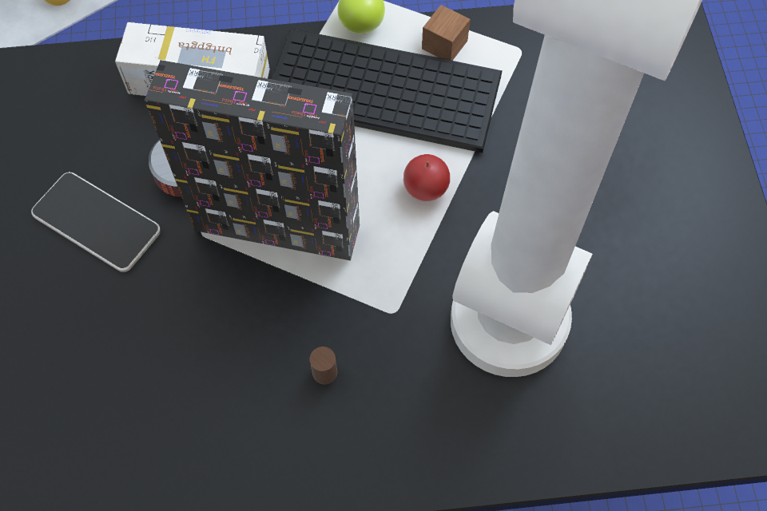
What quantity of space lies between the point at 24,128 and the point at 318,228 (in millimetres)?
452

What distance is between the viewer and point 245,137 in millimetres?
982

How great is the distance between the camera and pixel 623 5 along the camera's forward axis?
2.092 ft

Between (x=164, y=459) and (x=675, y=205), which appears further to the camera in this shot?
(x=675, y=205)

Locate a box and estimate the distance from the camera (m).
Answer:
[260, 157], 1.012 m

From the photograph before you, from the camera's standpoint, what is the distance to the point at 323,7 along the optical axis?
2199mm

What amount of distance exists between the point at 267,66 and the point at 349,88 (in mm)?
118

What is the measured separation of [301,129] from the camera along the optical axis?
3.102ft

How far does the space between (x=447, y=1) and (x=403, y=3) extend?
10.3 cm

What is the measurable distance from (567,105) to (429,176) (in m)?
0.447

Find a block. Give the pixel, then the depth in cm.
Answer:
(445,33), 128.9 cm

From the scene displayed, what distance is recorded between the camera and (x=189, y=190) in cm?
111.3

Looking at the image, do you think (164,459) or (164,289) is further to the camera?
(164,289)

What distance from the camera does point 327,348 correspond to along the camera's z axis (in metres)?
1.090

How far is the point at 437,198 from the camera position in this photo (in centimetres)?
120.8

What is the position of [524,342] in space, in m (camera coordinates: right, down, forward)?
(0.162, 0.101, 1.104)

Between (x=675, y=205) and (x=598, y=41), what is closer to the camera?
(x=598, y=41)

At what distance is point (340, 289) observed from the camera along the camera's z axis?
3.847 ft

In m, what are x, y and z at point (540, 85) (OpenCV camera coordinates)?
(0.124, -0.134, 0.759)
